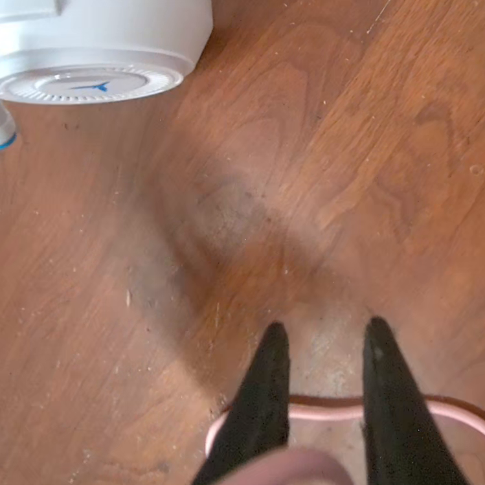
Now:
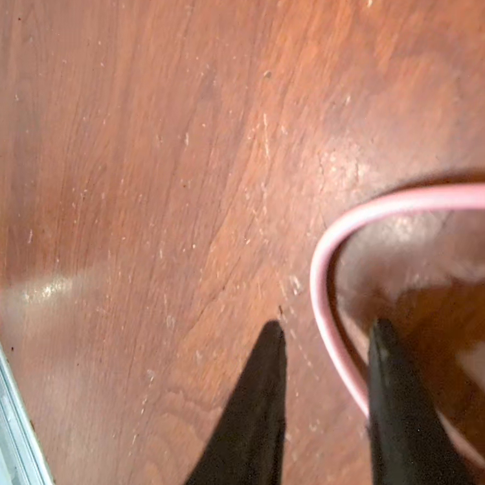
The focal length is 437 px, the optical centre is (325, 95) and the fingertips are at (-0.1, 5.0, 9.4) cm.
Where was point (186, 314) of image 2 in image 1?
[132, 411]
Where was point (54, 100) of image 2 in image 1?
[13, 236]
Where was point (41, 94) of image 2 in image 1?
out of view
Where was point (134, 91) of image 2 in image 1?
[115, 259]
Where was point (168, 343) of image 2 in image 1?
[110, 430]
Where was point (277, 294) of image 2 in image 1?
[210, 404]
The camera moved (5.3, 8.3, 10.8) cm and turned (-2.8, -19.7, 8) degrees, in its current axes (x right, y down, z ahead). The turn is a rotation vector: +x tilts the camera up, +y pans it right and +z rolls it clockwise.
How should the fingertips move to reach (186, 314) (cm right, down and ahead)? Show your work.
Same point in image 1: (132, 411)
Lens distortion: small
Without the rotation = (132, 411) rotated by (2.8, 19.7, -8) degrees = (335, 371)
Parallax in x = 335 - 186 = 149 px
Pixels from centre = 335 - 325 = 10 px
Depth = (focal length · move right - pixels from centre · move ahead) / parallax = (437 · 5.3 - 10 · 10.8) / 149 = (2316.1 - 108) / 149 = 2208.1 / 149 = 14.8 cm
Right of the camera ≈ -4.7 cm
Down from the camera ≈ 6.9 cm
From the fingertips = (right, down, depth) - fingertips = (-4.7, 6.9, 14.8) - (-0.1, 5.0, 9.4) = (-4.6, 1.9, 5.4) cm
If I closed now, would that point be between the fingertips? no
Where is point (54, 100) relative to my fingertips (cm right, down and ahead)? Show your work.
Same point in image 1: (13, 236)
Lens distortion: small
Without the rotation = (13, 236) rotated by (2.8, 19.7, -8) degrees = (220, 220)
Parallax in x = 220 - 54 = 166 px
Pixels from centre = 220 - 325 = -105 px
Depth = (focal length · move right - pixels from centre · move ahead) / parallax = (437 · 5.3 - (-105) · 10.8) / 166 = (2316.1 - (-1134)) / 166 = 3450.1 / 166 = 20.8 cm
Right of the camera = (x - centre x) · depth / focal length = (54 - 325) · 20.8 / 437 = -12.9 cm
Down from the camera = (y - centre y) · depth / focal length = (100 - 95) · 20.8 / 437 = 0.2 cm
From the fingertips = (right, down, depth) - fingertips = (-12.9, 0.2, 20.8) - (-0.1, 5.0, 9.4) = (-12.8, -4.8, 11.4) cm
If I closed now, would that point be between the fingertips? no
